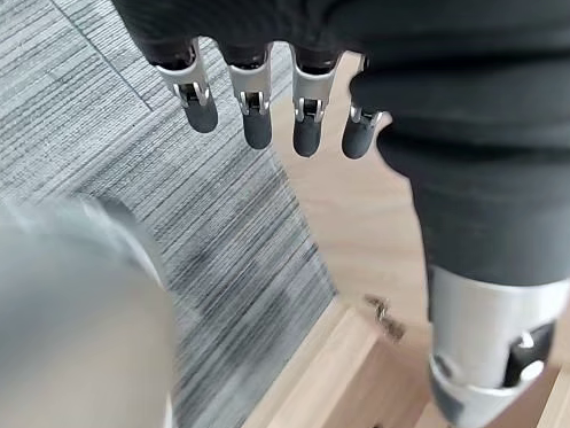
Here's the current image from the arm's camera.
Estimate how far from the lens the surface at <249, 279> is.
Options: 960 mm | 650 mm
650 mm
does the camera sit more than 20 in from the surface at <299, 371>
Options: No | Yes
Yes
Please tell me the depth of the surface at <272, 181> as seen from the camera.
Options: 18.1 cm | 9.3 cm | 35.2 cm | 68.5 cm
68.5 cm
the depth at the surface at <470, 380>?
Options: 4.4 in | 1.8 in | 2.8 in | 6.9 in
2.8 in
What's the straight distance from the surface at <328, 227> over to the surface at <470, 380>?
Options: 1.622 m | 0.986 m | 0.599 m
0.599 m
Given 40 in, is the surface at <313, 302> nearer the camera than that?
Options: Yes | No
Yes
